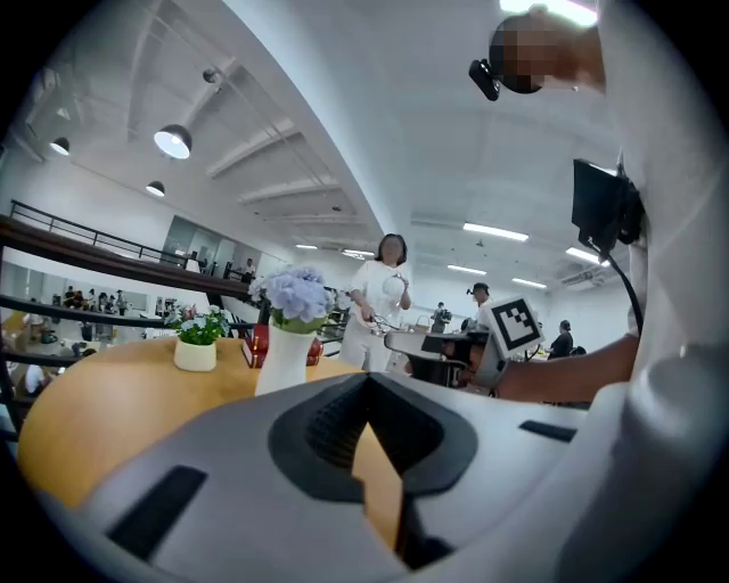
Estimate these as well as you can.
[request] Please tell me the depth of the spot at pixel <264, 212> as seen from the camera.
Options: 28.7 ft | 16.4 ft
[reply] 16.4 ft
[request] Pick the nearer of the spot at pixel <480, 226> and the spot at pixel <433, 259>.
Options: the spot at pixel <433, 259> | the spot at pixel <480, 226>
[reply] the spot at pixel <480, 226>
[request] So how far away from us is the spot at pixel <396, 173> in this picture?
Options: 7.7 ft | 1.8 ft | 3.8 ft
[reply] 7.7 ft
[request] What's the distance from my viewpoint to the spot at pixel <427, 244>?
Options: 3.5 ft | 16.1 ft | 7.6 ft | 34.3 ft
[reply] 16.1 ft
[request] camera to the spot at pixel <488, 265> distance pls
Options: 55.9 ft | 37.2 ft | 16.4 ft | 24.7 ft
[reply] 16.4 ft
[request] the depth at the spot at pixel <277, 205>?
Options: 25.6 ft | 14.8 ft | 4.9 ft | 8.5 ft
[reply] 14.8 ft
